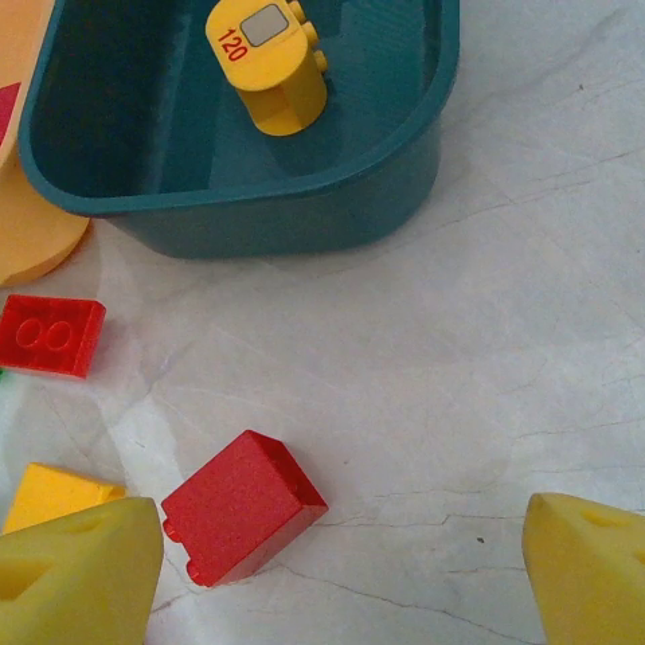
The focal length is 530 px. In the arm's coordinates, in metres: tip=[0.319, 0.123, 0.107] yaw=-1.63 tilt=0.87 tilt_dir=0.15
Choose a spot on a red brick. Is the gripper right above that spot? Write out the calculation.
Red brick: at (242, 507)
Spot straight below the gripper: (408, 530)
Offset right in the picture ≈ -0.047 m
Offset up in the picture ≈ 0.006 m
Picture right, in the arm's axes = (cos(yaw), sin(yaw)) = (cos(-1.63), sin(-1.63)) = (-0.059, -0.998)
Picture up, in the arm's axes = (-sin(yaw), cos(yaw)) = (0.998, -0.059)
Move = offset right × picture right + offset up × picture up = -0.047 × (-0.059, -0.998) + 0.006 × (0.998, -0.059) = (0.009, 0.047) m
Goal = tip + move = (0.319, 0.123) + (0.009, 0.047) = (0.328, 0.170) m
Distance to move = √(0.009² + 0.047²) = 0.048 m
Lined up (within 0.02 m)? 0.048 ≥ 0.02, so no
